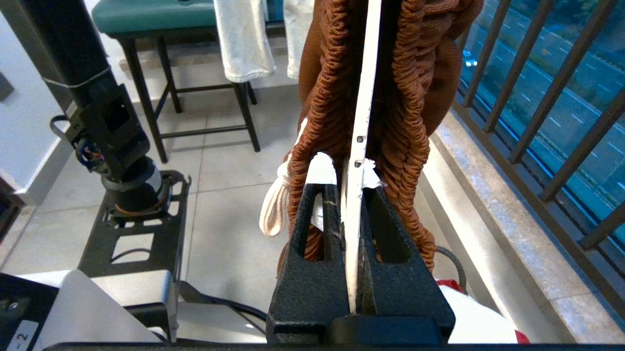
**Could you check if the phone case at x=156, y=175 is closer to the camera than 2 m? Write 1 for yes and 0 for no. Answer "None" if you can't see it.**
None

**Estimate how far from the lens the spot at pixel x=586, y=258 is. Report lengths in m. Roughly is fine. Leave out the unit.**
0.60

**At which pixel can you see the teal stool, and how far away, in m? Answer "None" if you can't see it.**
x=156, y=15, 0.92 m

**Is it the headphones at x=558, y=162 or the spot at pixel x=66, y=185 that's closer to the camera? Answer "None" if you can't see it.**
None

